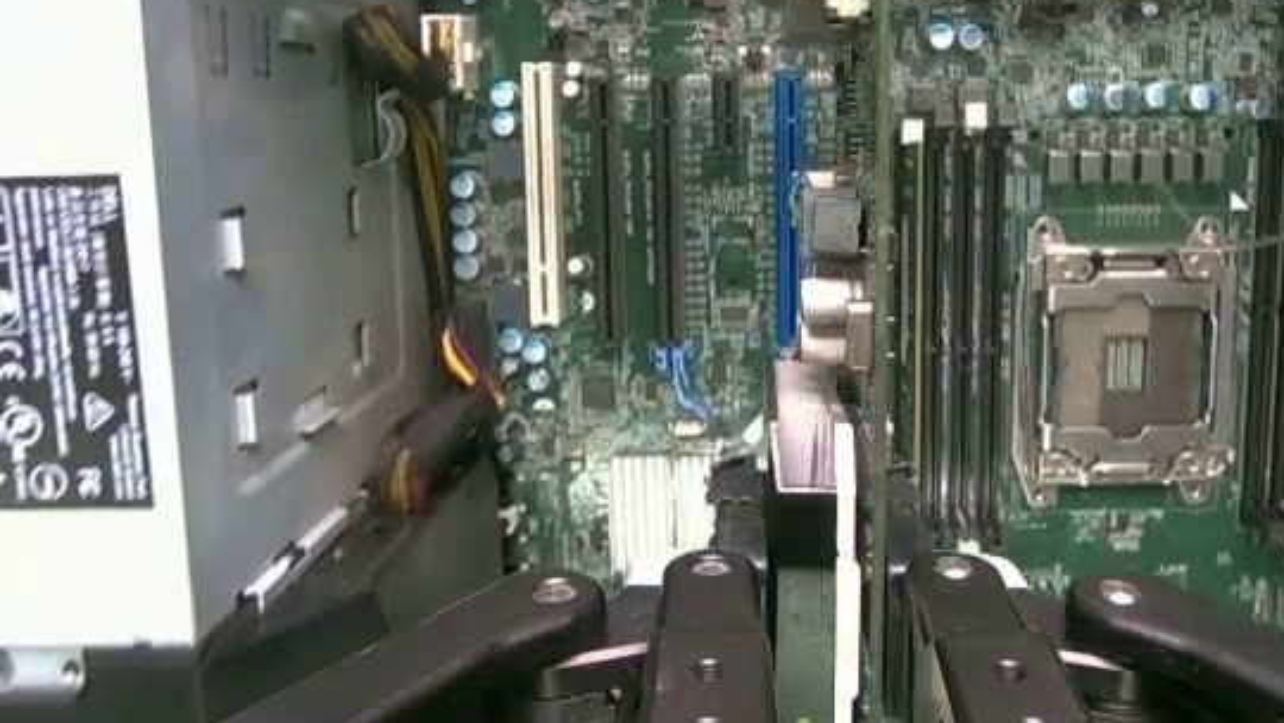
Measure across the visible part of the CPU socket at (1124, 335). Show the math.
Actual size ≈ 8.3 cm
Edge pixels: (1123, 482), (1126, 245)
Size in the image = √((1126 − 1123)² + (482 − 245)²) = 237 px
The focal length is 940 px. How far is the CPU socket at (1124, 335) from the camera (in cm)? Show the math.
Depth = focal length × actual size ÷ size in the image = 940 × 8.3 ÷ 237 = 32.9 cm
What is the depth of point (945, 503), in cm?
32.5
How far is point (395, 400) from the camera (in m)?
0.283
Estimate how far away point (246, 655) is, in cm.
18.8
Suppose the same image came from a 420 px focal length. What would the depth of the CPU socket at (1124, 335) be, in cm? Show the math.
Depth = focal length × actual size ÷ size in the image = 420 × 8.3 ÷ 237 = 14.7 cm
